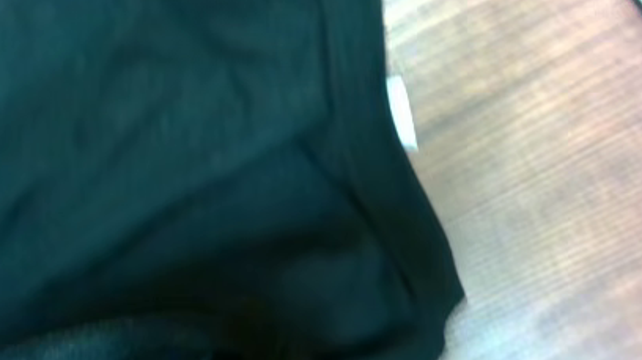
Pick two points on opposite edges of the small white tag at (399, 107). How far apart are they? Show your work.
Real size ≈ 3.1 cm
Endpoints: (393, 76), (409, 149)
Apparent size = √((409 − 393)² + (149 − 76)²) = 75 px
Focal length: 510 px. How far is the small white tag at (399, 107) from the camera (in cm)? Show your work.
Depth = focal length × real size / apparent size = 510 × 3.1 / 75 = 21.1 cm
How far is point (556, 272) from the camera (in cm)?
20.9
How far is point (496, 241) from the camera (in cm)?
20.9
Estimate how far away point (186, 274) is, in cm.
21.3
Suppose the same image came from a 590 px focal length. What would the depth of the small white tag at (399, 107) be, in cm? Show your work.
Depth = focal length × real size / apparent size = 590 × 3.1 / 75 = 24.4 cm
